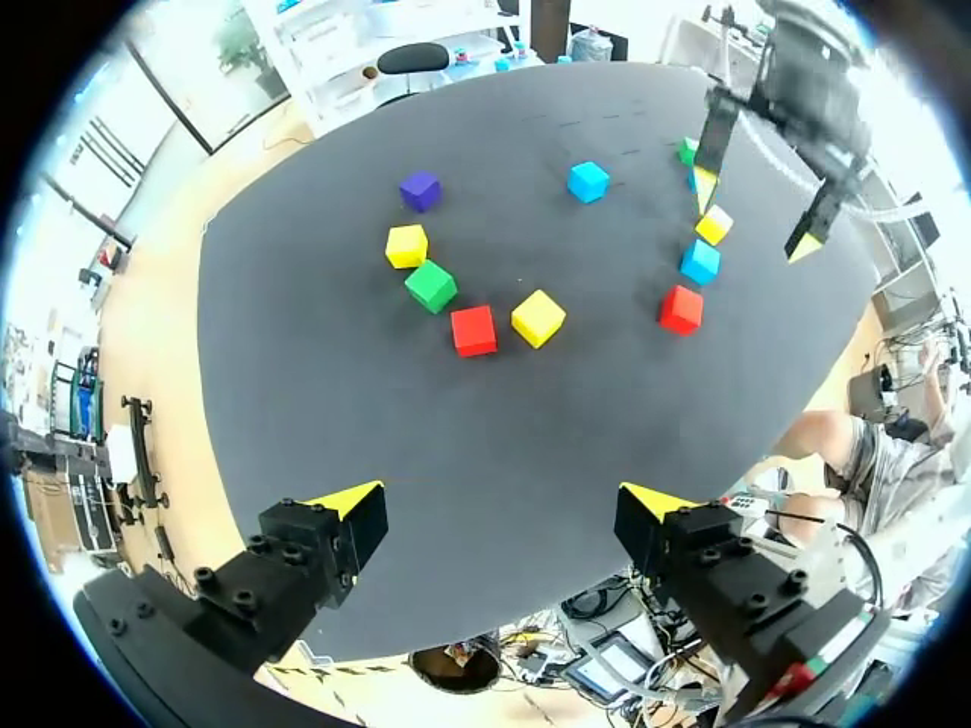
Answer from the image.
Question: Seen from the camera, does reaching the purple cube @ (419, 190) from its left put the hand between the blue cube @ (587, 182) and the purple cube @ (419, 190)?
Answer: no

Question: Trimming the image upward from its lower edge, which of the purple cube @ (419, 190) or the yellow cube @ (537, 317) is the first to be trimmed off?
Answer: the yellow cube

